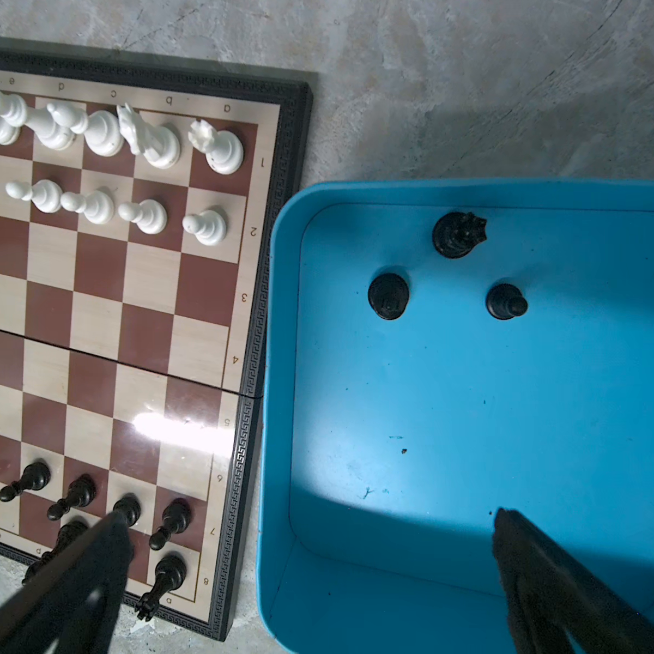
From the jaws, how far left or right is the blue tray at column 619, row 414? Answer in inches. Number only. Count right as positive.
+5.7

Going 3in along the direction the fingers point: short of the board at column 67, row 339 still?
yes

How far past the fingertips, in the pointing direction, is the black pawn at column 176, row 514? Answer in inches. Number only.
3.0

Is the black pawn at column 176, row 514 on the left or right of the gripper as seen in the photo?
left

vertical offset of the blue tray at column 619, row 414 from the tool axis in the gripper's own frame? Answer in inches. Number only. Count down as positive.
+1.0

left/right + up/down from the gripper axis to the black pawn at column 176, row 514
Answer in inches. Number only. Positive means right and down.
-2.8, +3.7

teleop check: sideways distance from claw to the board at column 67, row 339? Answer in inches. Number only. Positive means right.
-5.3

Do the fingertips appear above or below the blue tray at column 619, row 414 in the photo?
below

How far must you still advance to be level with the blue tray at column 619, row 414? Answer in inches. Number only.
2.8

